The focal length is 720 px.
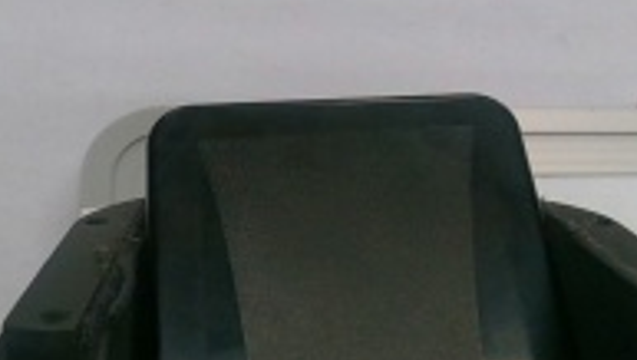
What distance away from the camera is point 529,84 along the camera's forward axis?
0.644ft

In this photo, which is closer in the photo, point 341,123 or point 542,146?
point 341,123

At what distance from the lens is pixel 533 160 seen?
16.9 centimetres

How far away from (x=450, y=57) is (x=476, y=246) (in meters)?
0.12

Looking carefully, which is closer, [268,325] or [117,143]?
[268,325]

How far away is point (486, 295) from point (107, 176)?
0.09 meters

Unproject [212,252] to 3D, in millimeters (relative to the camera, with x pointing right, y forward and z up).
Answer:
(-13, 85, -9)

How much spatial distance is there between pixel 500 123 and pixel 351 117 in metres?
0.02

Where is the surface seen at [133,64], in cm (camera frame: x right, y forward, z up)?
(-4.7, 18.1, 2.9)

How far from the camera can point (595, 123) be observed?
0.17 metres

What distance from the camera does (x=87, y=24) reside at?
18.5cm

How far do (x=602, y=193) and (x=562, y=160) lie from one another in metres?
0.01

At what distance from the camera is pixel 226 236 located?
0.282 ft

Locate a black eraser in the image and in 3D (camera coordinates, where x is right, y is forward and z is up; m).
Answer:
(341, 209), at (0.003, 0.089, -0.004)

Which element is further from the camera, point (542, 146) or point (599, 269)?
point (542, 146)

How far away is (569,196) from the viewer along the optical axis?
0.553 feet

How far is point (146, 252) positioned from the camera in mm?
88

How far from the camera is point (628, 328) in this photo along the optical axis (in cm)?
7.7
